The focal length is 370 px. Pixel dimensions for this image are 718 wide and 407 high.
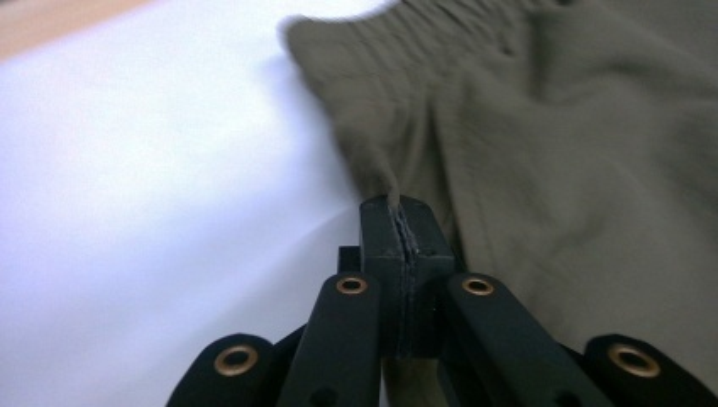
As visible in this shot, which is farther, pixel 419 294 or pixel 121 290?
pixel 121 290

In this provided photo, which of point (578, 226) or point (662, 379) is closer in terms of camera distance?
point (662, 379)

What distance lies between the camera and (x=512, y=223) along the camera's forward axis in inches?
5.44

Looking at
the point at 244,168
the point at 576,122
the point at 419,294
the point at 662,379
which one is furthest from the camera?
the point at 576,122

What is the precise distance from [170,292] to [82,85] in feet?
0.36

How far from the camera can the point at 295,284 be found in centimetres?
11.6

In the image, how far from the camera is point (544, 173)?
15.1 cm

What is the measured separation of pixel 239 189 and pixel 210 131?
1.19 inches

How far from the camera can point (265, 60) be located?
0.17 meters

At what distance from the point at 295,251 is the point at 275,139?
4.8cm

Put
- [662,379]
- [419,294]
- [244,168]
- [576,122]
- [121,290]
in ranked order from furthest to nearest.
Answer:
1. [576,122]
2. [244,168]
3. [121,290]
4. [419,294]
5. [662,379]

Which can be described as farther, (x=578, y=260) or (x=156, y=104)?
(x=156, y=104)

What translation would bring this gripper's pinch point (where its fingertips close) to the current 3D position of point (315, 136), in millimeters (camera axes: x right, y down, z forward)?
(-26, -33, 25)

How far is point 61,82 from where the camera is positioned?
0.16 metres

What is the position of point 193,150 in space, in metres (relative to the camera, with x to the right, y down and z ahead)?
(-0.064, -0.021, 0.142)

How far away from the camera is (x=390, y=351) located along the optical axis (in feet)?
0.27

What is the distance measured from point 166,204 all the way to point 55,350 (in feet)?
0.18

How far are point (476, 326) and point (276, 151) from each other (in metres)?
0.10

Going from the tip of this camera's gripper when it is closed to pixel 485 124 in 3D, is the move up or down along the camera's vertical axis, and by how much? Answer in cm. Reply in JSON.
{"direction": "up", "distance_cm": 4.3}

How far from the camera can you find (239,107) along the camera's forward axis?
0.501ft

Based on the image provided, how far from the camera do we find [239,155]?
14.2cm

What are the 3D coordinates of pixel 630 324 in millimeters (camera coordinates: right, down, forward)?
(85, 38, 115)

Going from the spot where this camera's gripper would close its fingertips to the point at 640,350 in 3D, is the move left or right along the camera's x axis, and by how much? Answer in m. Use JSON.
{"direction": "right", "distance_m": 0.036}

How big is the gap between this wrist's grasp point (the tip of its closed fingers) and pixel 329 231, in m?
0.02

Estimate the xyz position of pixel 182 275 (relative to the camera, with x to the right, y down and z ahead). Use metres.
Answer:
(-0.058, 0.023, 0.119)

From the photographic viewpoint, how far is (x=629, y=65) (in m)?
0.18

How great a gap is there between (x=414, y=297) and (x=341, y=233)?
0.123ft
